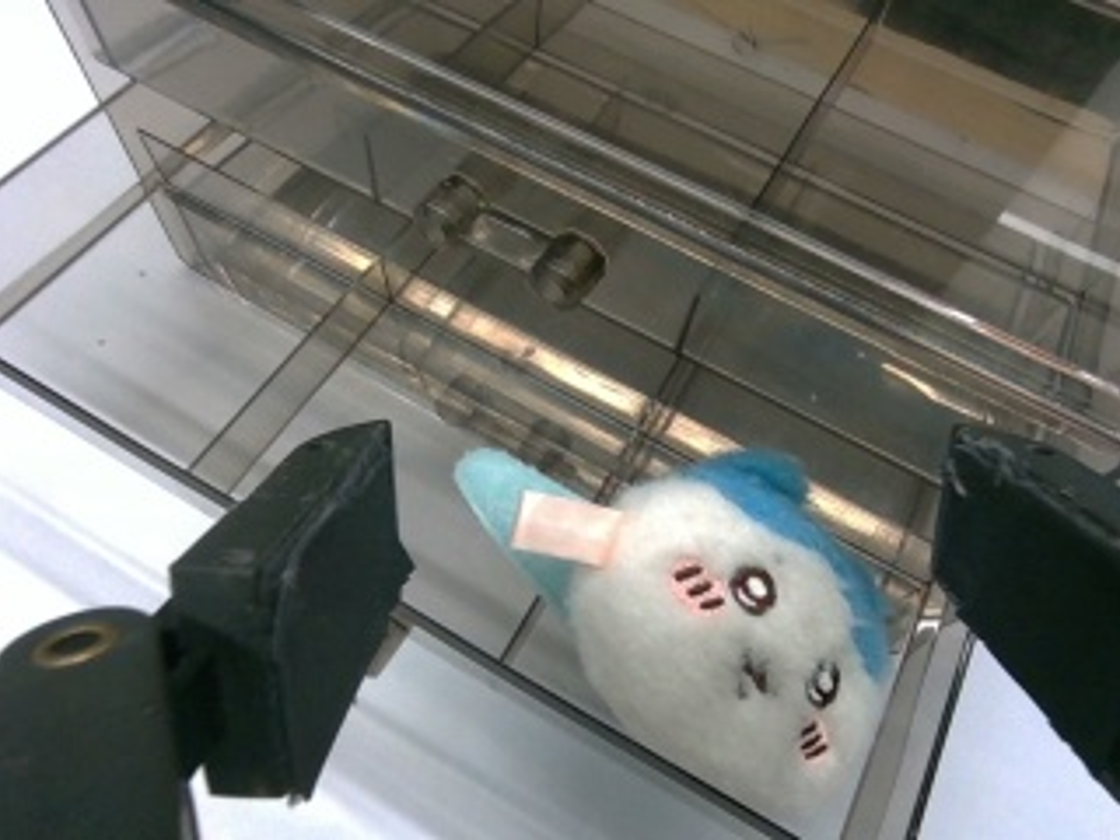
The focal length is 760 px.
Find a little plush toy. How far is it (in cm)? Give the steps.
Pixel: (722, 610)
Endpoints: (585, 668), (809, 518)
Span in pixels = √((809 - 585)² + (668 - 518)²) = 270 px
True span ≈ 4.7 cm
Distance from the camera = focal length · true span / span in pixels = 760 · 4.7 / 270 = 13.2 cm
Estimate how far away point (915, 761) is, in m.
0.133
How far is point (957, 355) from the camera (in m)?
0.115
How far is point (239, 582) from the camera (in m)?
0.064
